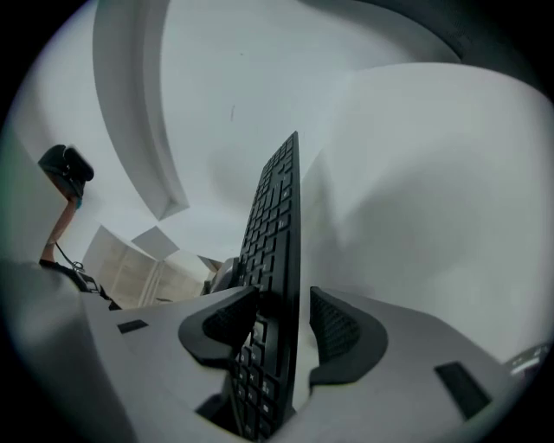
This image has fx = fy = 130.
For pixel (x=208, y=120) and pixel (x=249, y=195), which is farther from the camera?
pixel (x=249, y=195)

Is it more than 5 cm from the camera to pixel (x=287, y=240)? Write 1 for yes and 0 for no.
1

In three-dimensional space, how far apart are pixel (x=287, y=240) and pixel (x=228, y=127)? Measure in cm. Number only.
45.4

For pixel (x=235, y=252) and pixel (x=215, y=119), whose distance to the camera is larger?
pixel (x=235, y=252)

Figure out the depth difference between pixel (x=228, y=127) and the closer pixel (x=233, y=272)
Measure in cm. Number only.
21.8

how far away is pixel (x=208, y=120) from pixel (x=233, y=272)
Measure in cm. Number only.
48.5

